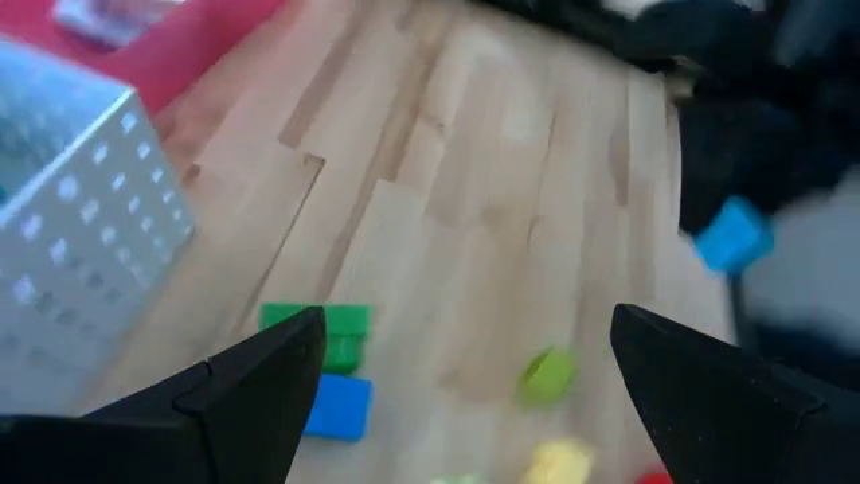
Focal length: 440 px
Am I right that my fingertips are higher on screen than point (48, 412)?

Yes.

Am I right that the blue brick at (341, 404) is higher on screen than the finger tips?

No.

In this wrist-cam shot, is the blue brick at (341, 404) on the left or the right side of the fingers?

Left!

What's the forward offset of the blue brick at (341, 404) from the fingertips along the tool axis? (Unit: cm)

The blue brick at (341, 404): 9.9 centimeters.

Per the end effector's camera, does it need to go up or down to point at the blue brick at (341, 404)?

It has to go down to point at the blue brick at (341, 404).

